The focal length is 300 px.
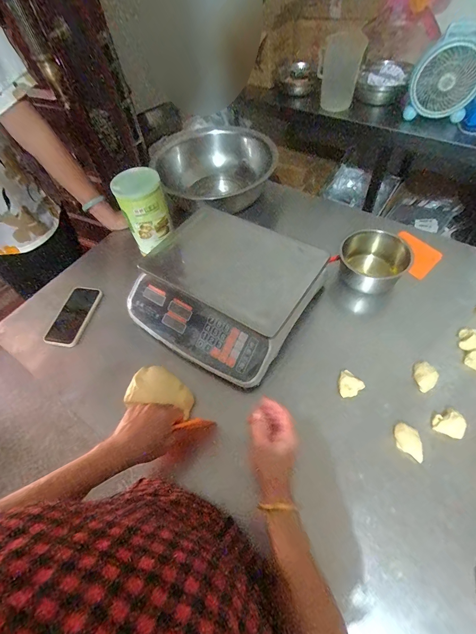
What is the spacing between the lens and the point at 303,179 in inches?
50.38

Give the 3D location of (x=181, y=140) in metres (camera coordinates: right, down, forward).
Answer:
(-0.163, -0.514, 0.888)

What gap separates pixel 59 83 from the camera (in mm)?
673

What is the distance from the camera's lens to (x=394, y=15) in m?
1.232

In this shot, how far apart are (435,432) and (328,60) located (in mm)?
1298

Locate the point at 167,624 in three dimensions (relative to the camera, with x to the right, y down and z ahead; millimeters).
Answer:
(-42, 183, 181)

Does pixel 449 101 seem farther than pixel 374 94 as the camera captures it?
No

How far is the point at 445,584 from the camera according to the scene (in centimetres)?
39.4

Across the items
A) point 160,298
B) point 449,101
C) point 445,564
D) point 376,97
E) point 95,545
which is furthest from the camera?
point 376,97

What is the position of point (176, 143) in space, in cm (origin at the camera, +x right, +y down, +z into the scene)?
(-17.6, -50.0, 87.7)

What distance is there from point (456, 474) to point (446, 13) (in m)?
1.691

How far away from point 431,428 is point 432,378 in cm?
8.4

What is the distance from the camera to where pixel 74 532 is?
225 millimetres

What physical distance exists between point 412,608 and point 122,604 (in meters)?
0.404

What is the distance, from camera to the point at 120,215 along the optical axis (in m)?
0.848

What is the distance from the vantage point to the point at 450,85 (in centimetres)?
100.8

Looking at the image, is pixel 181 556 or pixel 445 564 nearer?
pixel 181 556

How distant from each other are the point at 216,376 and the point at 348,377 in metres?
0.242

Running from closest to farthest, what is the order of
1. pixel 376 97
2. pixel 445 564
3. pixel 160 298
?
pixel 445 564
pixel 160 298
pixel 376 97

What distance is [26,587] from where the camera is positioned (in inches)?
7.14

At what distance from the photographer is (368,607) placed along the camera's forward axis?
0.391 metres

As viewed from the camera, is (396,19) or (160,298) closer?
(160,298)

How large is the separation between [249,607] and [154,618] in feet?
0.258
